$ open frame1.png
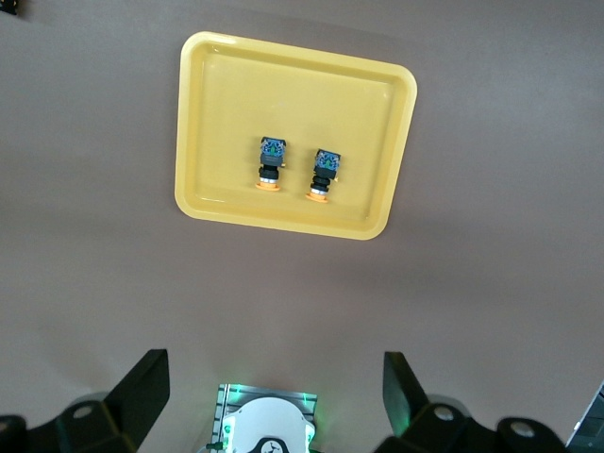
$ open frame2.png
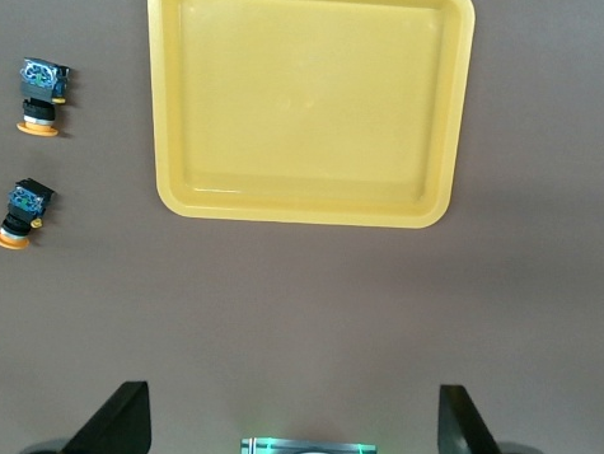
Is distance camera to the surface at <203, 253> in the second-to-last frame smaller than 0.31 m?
No
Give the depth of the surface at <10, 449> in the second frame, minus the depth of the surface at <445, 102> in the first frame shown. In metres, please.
0.179 m
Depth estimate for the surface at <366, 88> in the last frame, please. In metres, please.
0.545 m
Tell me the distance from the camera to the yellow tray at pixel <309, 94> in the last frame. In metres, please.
0.550 m
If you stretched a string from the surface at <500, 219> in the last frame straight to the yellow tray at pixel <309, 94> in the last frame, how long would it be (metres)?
0.276 m
